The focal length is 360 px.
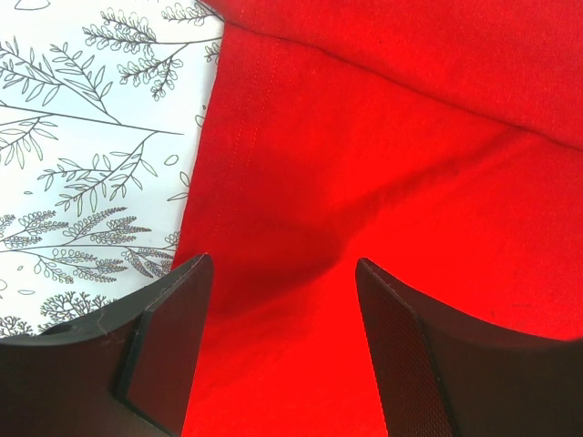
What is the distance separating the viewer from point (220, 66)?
0.14 meters

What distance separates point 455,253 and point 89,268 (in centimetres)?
18.1

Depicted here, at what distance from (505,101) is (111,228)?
18.6 centimetres

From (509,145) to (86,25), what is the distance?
0.19 metres

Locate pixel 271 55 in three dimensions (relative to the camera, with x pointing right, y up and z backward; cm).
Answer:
(-0.5, 6.6, -14.1)

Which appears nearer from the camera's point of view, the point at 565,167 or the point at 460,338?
the point at 460,338

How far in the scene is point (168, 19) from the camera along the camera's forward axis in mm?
132

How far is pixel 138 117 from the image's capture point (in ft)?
0.47

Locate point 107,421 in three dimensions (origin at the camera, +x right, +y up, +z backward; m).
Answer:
(-0.035, -0.039, -0.069)

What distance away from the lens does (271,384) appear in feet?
0.65

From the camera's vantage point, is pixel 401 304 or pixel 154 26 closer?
pixel 401 304

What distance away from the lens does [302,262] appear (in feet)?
0.57

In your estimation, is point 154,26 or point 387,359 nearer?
point 387,359

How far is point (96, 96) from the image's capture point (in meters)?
0.14

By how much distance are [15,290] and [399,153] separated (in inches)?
7.22

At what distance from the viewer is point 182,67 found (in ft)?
0.45

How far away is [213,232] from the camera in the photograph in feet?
0.53

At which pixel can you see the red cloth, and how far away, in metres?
(383, 164), 0.166 metres
